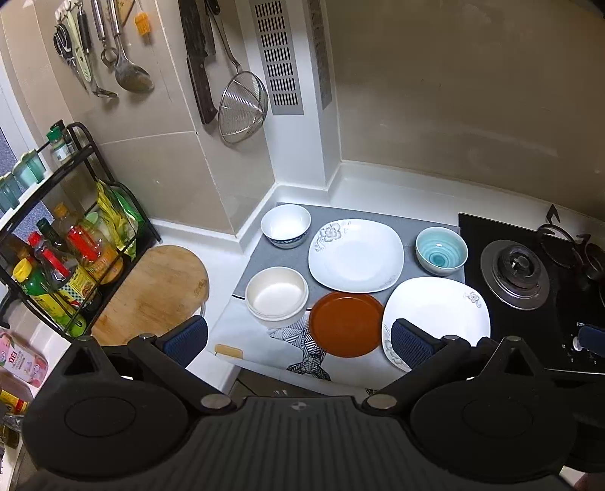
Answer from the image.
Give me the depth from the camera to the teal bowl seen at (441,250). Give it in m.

0.592

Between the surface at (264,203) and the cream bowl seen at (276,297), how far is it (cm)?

27.2

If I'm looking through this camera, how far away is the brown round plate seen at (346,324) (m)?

0.516

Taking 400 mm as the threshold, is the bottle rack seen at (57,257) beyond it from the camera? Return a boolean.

true

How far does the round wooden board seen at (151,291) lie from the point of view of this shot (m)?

0.627

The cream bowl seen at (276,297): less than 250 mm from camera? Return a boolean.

false

